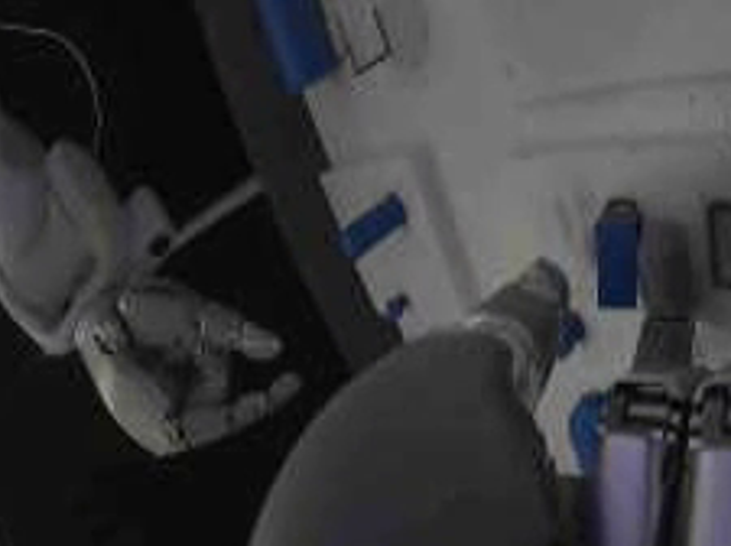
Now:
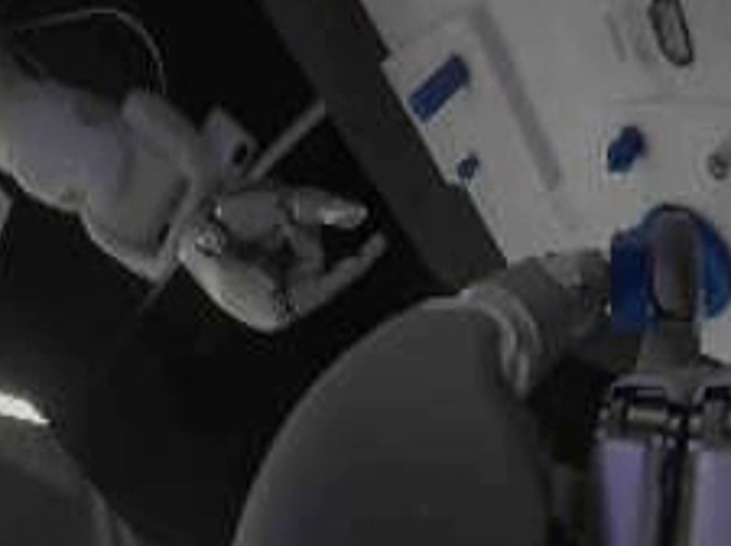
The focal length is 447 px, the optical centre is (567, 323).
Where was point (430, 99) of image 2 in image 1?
[365, 232]
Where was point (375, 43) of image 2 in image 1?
[317, 152]
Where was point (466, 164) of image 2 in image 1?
[396, 301]
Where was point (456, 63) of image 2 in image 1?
[395, 203]
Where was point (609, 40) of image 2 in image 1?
[557, 229]
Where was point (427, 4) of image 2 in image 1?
[371, 132]
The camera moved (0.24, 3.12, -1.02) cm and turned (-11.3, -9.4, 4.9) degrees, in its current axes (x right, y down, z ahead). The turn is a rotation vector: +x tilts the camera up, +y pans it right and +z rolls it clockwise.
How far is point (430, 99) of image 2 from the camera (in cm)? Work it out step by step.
Same point in image 1: (365, 232)
Lens distortion: too large to triangulate
Estimated depth ≈ 22.7 cm
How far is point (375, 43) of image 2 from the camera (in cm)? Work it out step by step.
Same point in image 1: (317, 152)
Lens distortion: too large to triangulate
Estimated depth ≈ 32.6 cm
